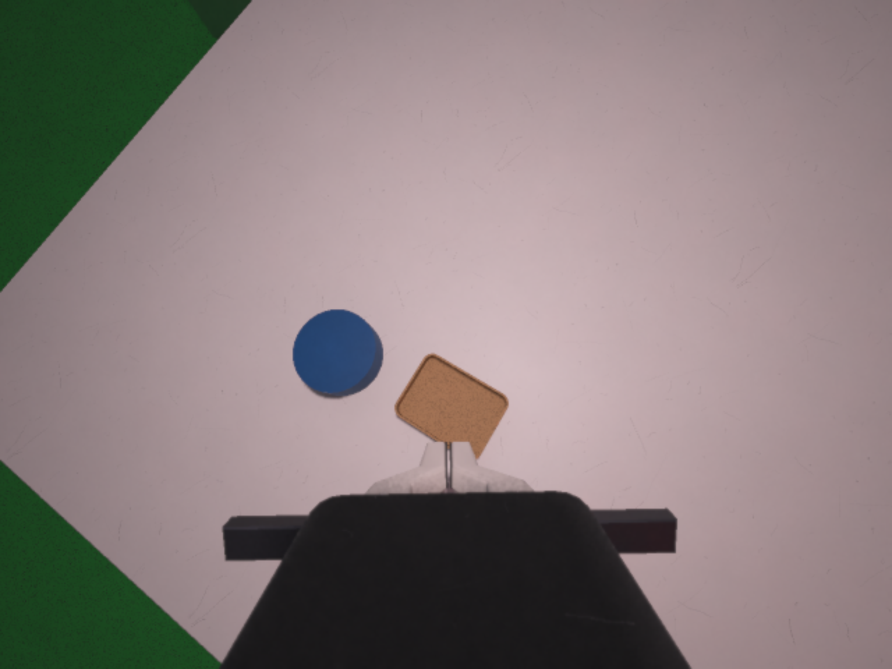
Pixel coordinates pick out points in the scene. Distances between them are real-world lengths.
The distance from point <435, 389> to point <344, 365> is 6.5 centimetres.
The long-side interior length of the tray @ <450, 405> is 6.4 centimetres.
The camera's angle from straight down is 15 degrees.
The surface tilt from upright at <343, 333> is 90 degrees.
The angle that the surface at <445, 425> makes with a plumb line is 90 degrees.
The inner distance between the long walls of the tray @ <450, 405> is 4.7 centimetres.
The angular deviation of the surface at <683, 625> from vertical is 90 degrees.
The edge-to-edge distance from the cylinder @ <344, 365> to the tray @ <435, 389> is 2.5 centimetres.
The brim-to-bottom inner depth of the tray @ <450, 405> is 0.9 centimetres.
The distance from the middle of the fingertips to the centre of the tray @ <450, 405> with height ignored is 2.9 centimetres.
